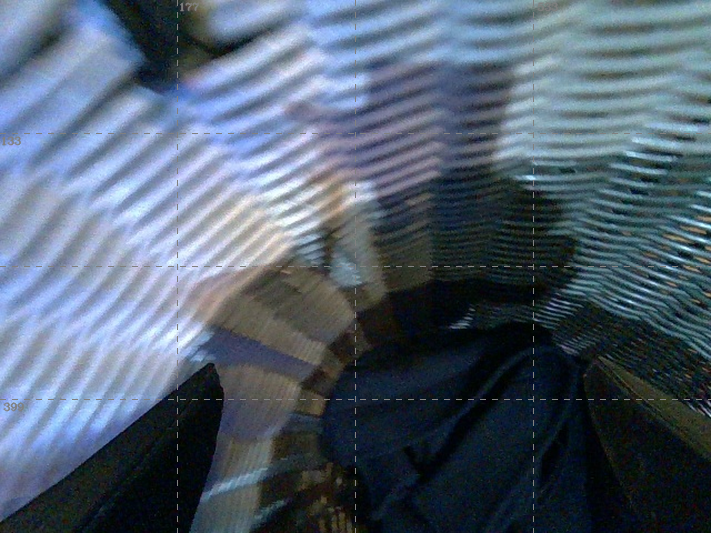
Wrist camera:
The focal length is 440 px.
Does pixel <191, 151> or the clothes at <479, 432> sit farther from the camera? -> the clothes at <479, 432>
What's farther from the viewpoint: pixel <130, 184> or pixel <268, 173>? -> I think pixel <268, 173>.
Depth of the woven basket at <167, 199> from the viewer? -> 13.7 centimetres.
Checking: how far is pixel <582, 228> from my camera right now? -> Roughly 23.6 centimetres.
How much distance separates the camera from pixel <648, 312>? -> I'd estimate 28.4 centimetres.
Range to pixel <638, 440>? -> About 8.5 centimetres from the camera.
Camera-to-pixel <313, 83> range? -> Close to 12.6 centimetres.
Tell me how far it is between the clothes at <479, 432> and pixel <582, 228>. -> I get 15.4 centimetres.
